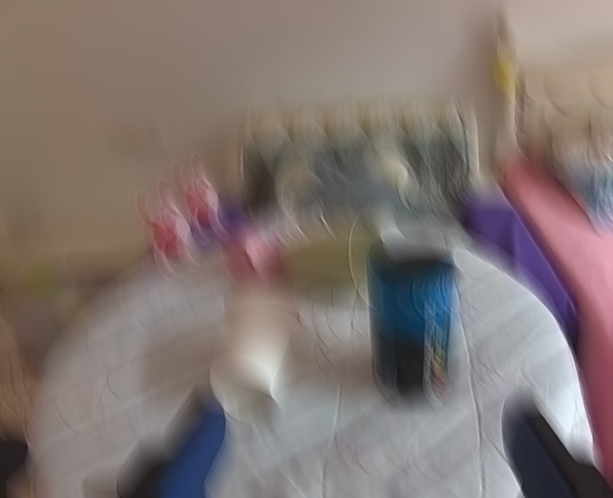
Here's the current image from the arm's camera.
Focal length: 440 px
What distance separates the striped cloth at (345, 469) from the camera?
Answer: ~28.0 cm
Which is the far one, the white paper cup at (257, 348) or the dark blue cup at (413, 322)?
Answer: The white paper cup
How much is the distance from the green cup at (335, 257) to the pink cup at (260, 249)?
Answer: ~10.6 cm
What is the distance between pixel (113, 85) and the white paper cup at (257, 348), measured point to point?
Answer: ~157.1 cm
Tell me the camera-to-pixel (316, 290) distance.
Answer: ~51.7 cm
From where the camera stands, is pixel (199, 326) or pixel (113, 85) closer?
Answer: Pixel (199, 326)
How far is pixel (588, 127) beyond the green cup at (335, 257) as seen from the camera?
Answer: ~64.2 cm
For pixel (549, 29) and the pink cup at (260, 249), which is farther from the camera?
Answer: Pixel (549, 29)
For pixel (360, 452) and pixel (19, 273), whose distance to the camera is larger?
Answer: Pixel (19, 273)
